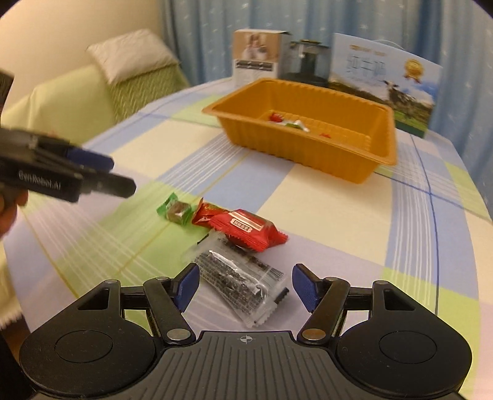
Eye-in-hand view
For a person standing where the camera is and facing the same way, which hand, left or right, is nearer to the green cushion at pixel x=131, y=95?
left
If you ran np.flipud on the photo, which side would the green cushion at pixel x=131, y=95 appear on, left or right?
left
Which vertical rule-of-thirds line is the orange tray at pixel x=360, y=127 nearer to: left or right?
right
